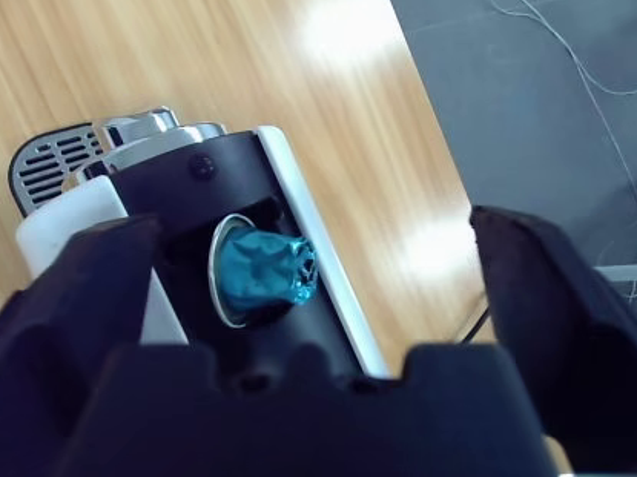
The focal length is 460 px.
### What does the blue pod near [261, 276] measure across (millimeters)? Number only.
34

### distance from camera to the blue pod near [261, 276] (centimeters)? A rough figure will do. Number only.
14

